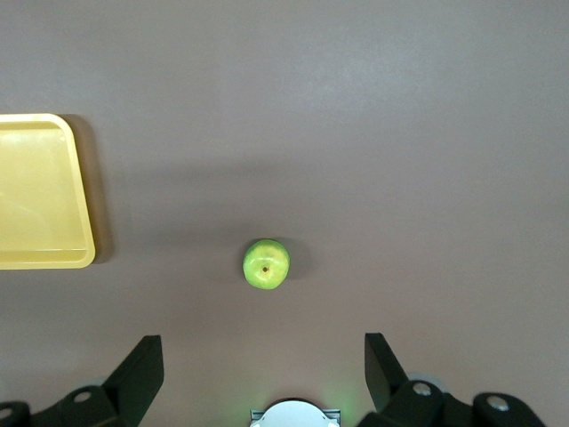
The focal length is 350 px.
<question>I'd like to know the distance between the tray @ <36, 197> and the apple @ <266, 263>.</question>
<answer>approx. 0.422 m</answer>
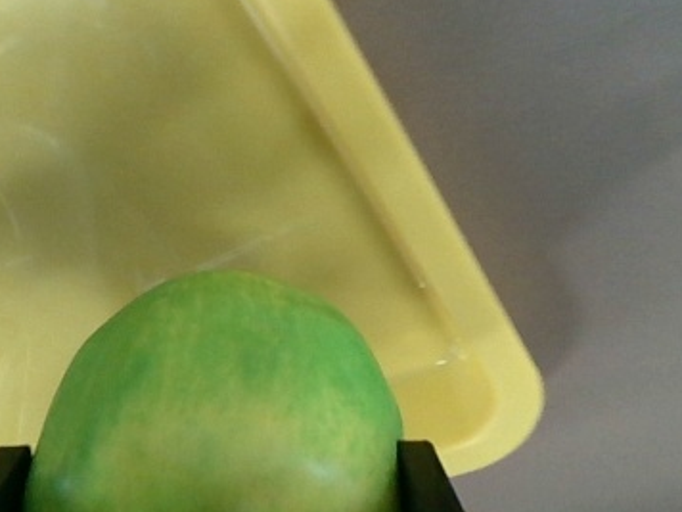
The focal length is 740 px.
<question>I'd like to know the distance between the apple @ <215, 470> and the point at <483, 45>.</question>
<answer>approx. 0.136 m</answer>
